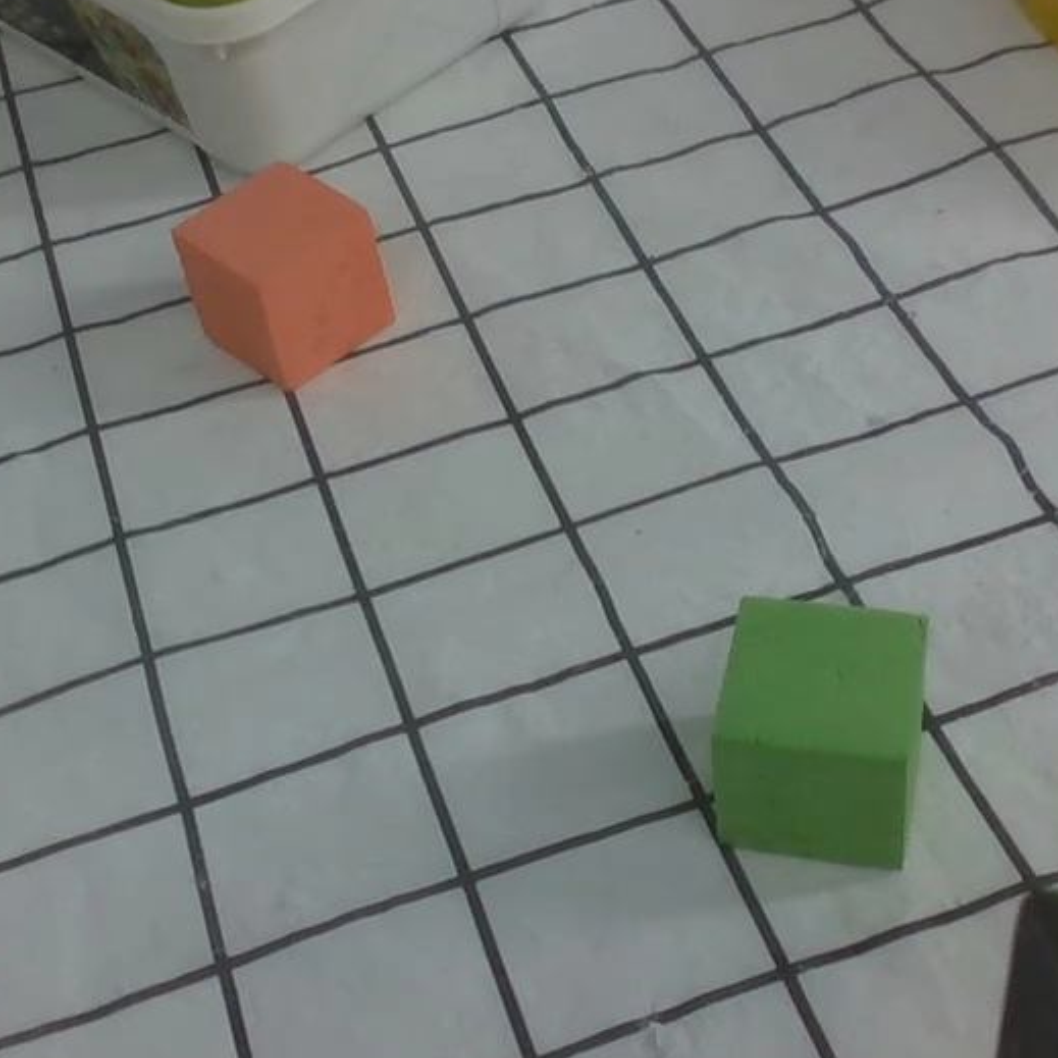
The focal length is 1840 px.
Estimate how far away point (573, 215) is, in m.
0.489
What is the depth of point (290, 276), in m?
0.435
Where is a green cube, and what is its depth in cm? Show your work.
Location: (822, 694)
Edge pixels: (801, 854), (835, 604)
Apparent span = sqrt((835 - 801)^2 + (854 - 604)^2) = 252 px
Actual span ≈ 4.7 cm
Depth = focal length * actual span / apparent span = 1840 * 4.7 / 252 = 34.3 cm
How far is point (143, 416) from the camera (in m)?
0.454
